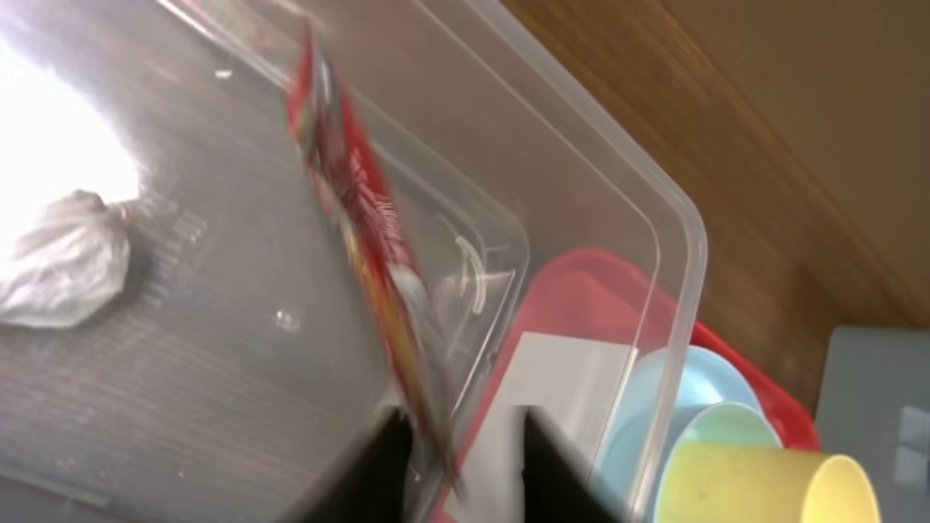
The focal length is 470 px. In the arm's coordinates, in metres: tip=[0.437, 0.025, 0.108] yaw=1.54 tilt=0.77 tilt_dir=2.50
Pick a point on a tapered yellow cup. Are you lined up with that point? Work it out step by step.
Tapered yellow cup: pixel (734, 484)
Spot straight below the gripper: (327, 378)
Gap right in the image ~ 0.180 m
Gap up in the image ~ -0.049 m
Image right, in the arm's axes = (cos(yaw), sin(yaw)) = (cos(1.54), sin(1.54)) = (0.031, 1.000)
Image up, in the arm's axes = (-sin(yaw), cos(yaw)) = (-1.000, 0.031)
Move = gap right * image right + gap up * image up = 0.180 * (0.031, 1.000) + (-0.049) * (-1.000, 0.031) = (0.055, 0.178) m
Target = tip + move = (0.437, 0.025) + (0.055, 0.178) = (0.492, 0.203) m
Distance to move = sqrt(0.055**2 + 0.178**2) = 0.186 m
Lined up (within 0.02 m)? 0.186 >= 0.02, so no
